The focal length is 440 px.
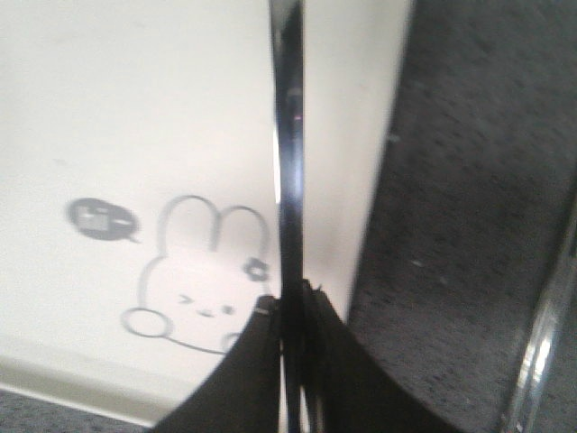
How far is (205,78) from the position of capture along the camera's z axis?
0.623ft

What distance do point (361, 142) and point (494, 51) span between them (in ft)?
0.22

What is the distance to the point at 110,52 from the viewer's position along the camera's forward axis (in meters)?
0.19

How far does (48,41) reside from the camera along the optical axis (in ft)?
0.62

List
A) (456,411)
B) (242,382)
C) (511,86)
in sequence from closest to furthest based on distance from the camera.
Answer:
(242,382)
(511,86)
(456,411)

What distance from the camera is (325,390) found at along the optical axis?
0.07 m

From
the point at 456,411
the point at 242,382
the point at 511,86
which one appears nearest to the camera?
the point at 242,382

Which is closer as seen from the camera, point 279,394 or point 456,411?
point 279,394

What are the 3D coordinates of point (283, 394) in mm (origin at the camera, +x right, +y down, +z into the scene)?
(-1, 46, 109)

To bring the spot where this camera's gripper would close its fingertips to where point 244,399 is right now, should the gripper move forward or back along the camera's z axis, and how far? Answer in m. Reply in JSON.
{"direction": "back", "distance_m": 0.047}

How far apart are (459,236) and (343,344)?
13.1 cm

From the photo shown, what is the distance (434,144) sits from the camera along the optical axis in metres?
0.19

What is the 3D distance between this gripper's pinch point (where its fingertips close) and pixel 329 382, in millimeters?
43

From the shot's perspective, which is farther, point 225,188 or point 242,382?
point 225,188

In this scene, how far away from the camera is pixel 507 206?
0.20m

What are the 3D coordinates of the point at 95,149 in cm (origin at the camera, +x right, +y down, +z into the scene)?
(-8.4, -2.5, 19.6)

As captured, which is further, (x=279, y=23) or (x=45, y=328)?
(x=45, y=328)

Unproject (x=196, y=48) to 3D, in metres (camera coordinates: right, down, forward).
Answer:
(-0.037, -0.066, 0.188)

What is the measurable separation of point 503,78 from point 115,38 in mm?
164

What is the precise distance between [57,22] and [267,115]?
0.10 m

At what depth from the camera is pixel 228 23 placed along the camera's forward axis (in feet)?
0.61

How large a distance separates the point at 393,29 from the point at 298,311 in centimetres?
12.7

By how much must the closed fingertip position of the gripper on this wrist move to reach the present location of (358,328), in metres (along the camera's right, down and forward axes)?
(0.031, 0.025, 0.090)

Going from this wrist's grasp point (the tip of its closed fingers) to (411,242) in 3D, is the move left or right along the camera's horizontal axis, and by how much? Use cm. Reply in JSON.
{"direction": "right", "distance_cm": 5.4}

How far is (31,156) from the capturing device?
0.646 feet

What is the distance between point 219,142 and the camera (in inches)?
7.63

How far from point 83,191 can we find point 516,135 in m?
0.19
